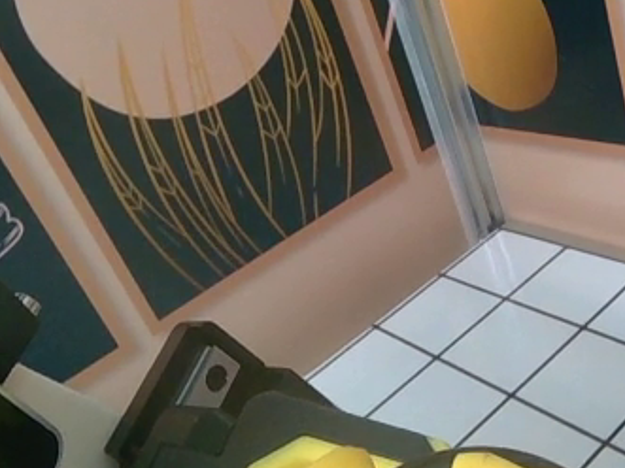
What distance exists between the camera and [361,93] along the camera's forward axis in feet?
2.669

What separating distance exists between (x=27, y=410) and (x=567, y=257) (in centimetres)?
71.6

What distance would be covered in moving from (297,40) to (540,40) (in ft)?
0.802

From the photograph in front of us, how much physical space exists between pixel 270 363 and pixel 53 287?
0.793 feet

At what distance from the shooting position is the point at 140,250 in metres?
0.729

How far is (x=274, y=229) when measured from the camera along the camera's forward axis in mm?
796

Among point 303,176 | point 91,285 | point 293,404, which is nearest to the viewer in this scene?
point 293,404

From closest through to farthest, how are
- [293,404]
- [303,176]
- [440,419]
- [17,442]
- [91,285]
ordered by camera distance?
1. [17,442]
2. [293,404]
3. [440,419]
4. [91,285]
5. [303,176]

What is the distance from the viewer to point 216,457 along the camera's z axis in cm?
14.1

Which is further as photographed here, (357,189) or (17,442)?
(357,189)

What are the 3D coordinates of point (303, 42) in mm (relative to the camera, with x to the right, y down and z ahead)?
(-8, -196, 767)

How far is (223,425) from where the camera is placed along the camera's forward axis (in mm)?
146

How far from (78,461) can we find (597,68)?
0.633 meters

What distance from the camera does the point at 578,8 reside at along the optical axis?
648 millimetres

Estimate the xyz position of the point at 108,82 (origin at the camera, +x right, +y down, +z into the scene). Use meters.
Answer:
(-0.178, -0.135, 0.683)

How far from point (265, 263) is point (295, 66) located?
0.676 ft

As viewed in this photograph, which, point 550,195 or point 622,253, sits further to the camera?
point 550,195

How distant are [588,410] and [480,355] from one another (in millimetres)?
130

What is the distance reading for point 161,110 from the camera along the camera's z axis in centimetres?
71.1

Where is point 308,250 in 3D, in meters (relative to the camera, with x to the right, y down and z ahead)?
(-0.002, 0.018, 0.820)

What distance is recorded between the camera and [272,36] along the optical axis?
751 mm

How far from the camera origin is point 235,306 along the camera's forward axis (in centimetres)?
78.8

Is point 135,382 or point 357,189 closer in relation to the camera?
point 135,382
